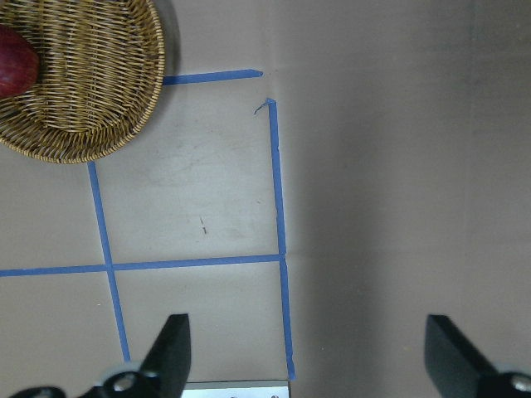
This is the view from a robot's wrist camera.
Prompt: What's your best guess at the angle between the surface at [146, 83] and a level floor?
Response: ~38 degrees.

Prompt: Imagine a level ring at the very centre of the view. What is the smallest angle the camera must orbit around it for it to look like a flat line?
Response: ~76 degrees.

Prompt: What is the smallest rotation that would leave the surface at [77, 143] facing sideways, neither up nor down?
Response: ~44 degrees.

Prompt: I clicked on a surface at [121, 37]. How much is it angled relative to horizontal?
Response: ~3 degrees.

